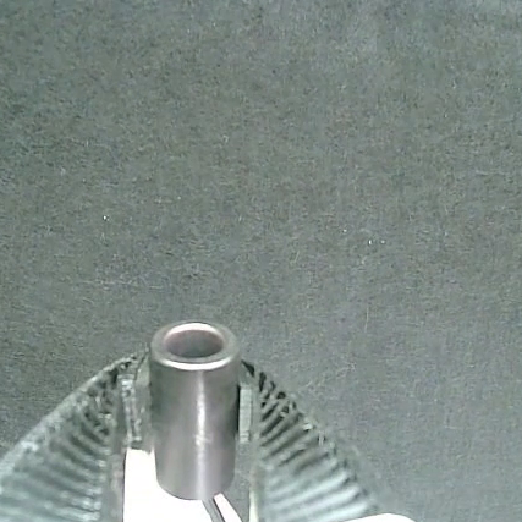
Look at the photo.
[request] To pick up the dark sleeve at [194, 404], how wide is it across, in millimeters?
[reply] 19
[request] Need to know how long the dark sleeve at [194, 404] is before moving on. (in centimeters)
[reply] 4.1
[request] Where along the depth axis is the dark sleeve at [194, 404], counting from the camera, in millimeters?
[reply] 117
